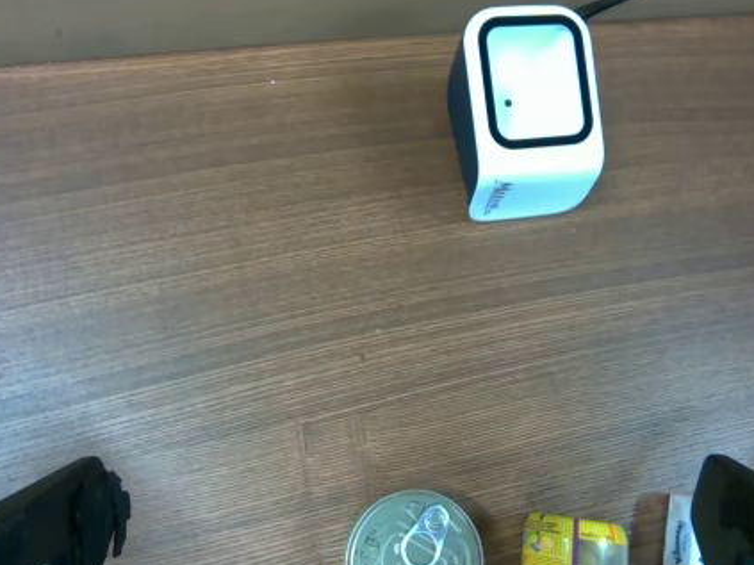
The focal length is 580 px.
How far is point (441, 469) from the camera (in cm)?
36.0
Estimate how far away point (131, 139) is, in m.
0.400
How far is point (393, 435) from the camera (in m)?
0.363
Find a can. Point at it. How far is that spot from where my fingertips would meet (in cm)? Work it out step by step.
Where the fingertips would meet: pixel (399, 487), depth ≈ 9.5 cm
Can: pixel (414, 555), depth ≈ 31.2 cm
Forward = object depth − fingertip depth = 31.2 − 9.5 = 21.7 cm
Right of the fingertips ≈ 0.6 cm
Down from the fingertips ≈ 11.4 cm
Total distance = √(forward² + right² + down²) = √(21.7² + 0.6² + 11.4²) = 24.5 cm
